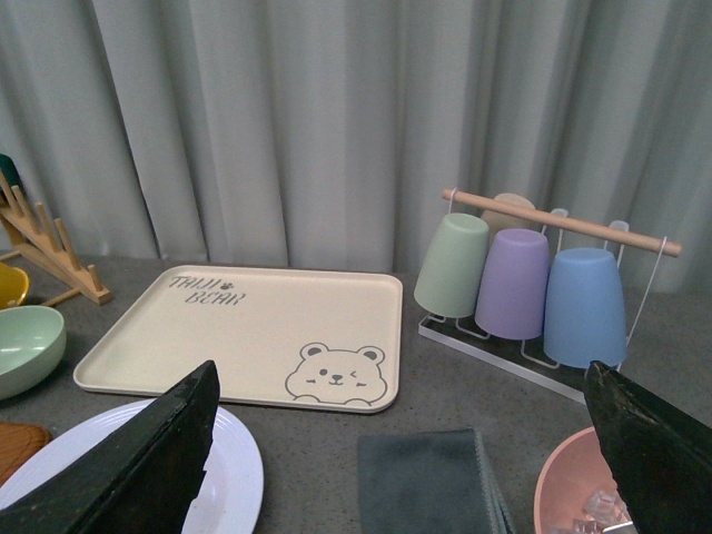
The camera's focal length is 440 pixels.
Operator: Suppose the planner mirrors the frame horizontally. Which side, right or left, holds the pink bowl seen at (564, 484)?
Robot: Left
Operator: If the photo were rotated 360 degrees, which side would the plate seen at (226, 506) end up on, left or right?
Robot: Left
